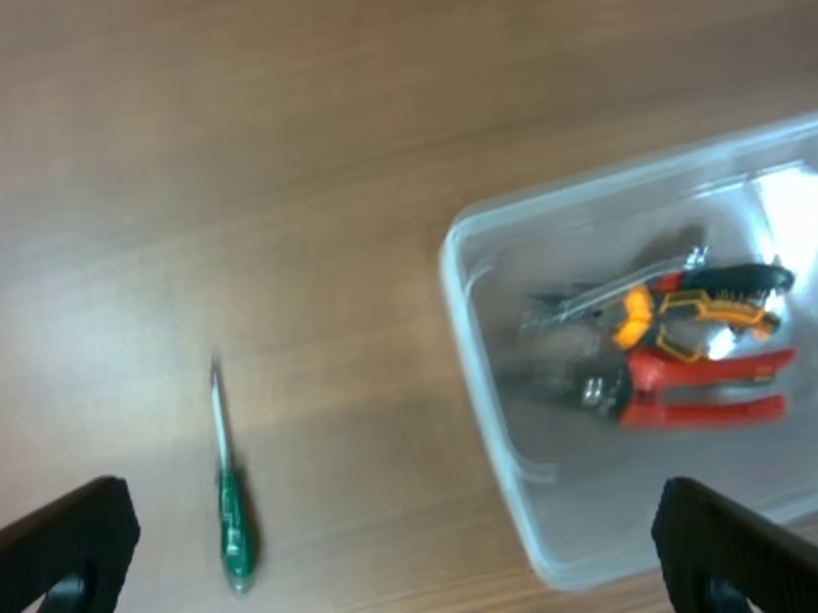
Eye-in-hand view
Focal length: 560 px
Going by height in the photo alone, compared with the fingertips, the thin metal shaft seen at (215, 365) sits higher.
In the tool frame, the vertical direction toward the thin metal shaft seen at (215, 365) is down.
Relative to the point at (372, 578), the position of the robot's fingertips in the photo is higher.
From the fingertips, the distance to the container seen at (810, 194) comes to 413 mm.
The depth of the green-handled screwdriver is 327 mm.
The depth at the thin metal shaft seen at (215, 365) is 349 mm.
